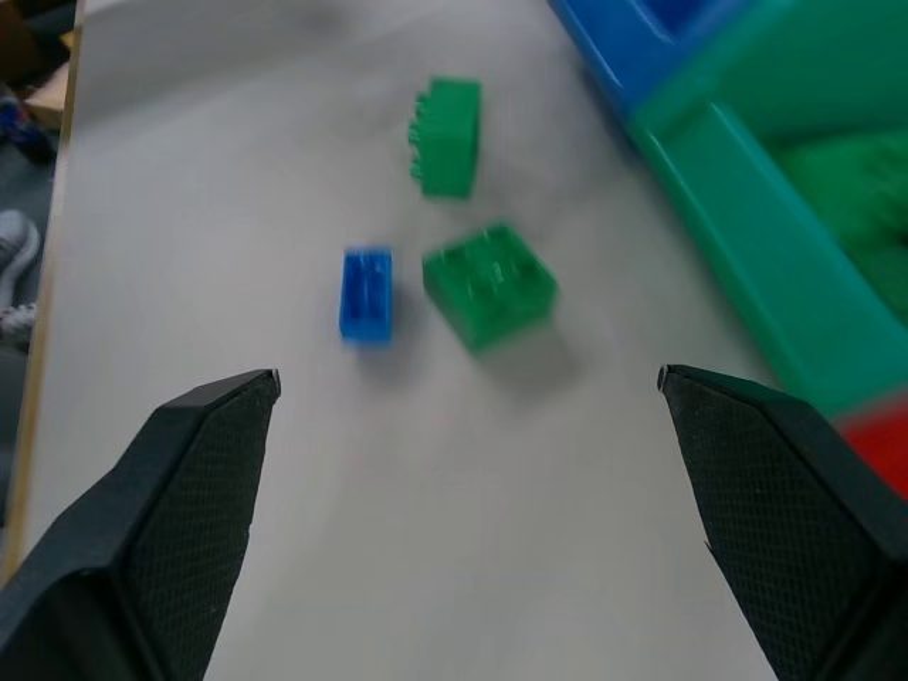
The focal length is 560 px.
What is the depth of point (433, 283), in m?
0.187
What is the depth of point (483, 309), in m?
0.174
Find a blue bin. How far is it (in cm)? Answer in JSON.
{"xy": [632, 41], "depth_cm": 20.7}
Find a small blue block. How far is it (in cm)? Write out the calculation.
Pixel: (366, 266)
Endpoints: (343, 295), (391, 297)
Apparent size = √((391 - 343)² + (297 - 295)²) = 48 px
Real size ≈ 1.5 cm
Depth = focal length × real size / apparent size = 560 × 1.5 / 48 = 17.5 cm
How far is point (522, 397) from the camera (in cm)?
18.0
